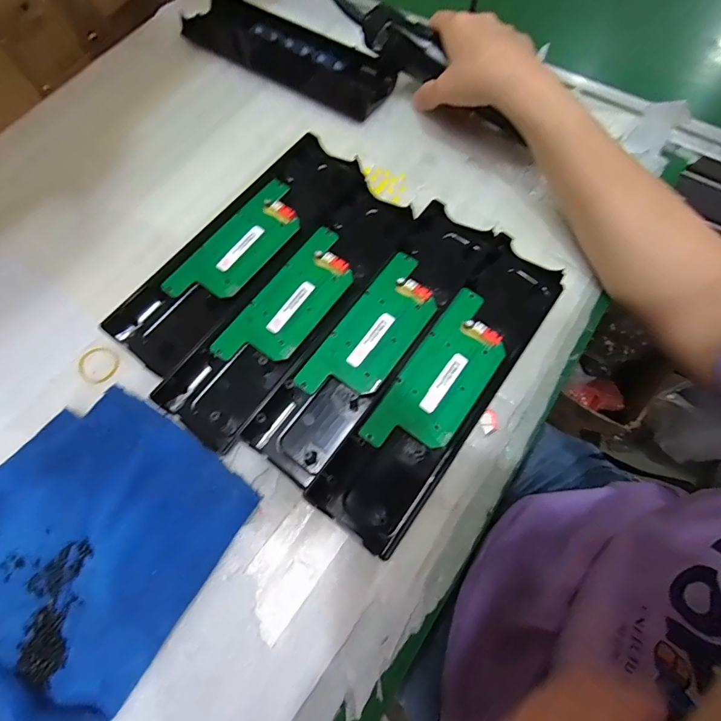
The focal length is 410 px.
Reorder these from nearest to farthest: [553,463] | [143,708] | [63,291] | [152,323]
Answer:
[143,708] → [152,323] → [63,291] → [553,463]

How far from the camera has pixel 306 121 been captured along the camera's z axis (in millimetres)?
398

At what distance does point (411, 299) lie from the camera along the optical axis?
1.046 ft

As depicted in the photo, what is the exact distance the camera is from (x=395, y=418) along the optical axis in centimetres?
28.0

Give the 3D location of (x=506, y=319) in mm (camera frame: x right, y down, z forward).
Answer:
(114, -32, 317)

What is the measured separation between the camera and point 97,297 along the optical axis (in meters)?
0.351

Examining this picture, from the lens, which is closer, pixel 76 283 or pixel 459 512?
pixel 459 512

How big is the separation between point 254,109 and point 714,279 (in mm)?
415

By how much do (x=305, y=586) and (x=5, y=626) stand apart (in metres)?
0.187

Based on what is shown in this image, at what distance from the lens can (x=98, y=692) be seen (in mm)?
237

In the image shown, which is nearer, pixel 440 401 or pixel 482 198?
pixel 440 401

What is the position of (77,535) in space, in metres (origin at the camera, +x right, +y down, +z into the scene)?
(-0.188, 0.116, 0.269)

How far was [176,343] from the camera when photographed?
31.1 centimetres

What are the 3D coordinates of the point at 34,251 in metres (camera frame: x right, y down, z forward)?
(-0.295, -0.098, 0.367)

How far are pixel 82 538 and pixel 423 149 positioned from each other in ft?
1.378

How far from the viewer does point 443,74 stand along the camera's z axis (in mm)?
346

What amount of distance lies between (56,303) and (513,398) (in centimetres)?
39.1

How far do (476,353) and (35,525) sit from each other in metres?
0.326

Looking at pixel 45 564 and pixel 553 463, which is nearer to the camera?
pixel 45 564

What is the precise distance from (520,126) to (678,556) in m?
0.318

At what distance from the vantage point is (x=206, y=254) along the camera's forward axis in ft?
1.113

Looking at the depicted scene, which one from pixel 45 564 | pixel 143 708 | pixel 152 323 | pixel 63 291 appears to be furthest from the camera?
pixel 63 291

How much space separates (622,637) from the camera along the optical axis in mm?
243
